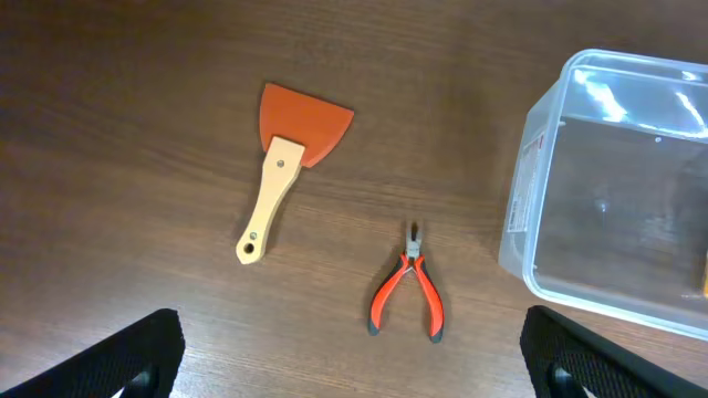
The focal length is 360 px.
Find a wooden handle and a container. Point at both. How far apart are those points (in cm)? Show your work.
Wooden handle: at (281, 164), depth ≈ 36.1 cm
Container: at (605, 236), depth ≈ 34.1 cm
Offset across the image ≈ 32.2 cm
Depth offset = 36.1 − 34.1 = 2.0 cm
Distance = √(offset across the image² + depth offset²) = √(32.2² + 2.0²) = 32.3 cm
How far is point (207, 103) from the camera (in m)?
0.386
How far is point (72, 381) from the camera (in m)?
0.060
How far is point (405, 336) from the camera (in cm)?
34.8
